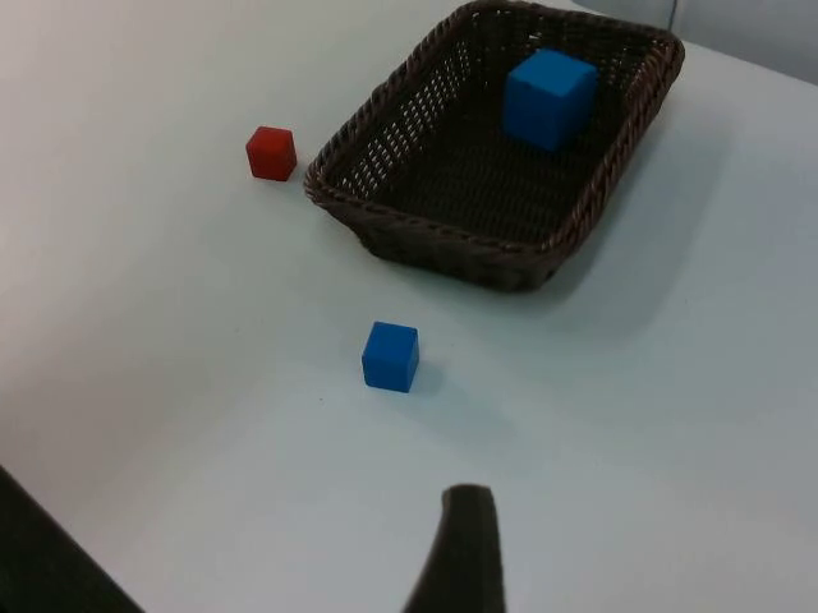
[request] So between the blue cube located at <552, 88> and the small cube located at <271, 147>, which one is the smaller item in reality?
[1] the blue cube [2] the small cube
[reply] 2
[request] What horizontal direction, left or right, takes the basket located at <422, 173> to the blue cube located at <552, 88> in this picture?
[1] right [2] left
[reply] 1
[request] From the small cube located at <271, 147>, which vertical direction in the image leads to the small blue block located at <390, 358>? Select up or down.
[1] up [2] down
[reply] 2
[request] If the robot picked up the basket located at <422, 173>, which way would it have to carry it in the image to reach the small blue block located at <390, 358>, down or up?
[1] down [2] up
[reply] 1
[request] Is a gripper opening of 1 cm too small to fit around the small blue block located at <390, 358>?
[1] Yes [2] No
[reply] 1
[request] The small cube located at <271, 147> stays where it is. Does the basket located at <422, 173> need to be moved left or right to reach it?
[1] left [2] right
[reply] 1
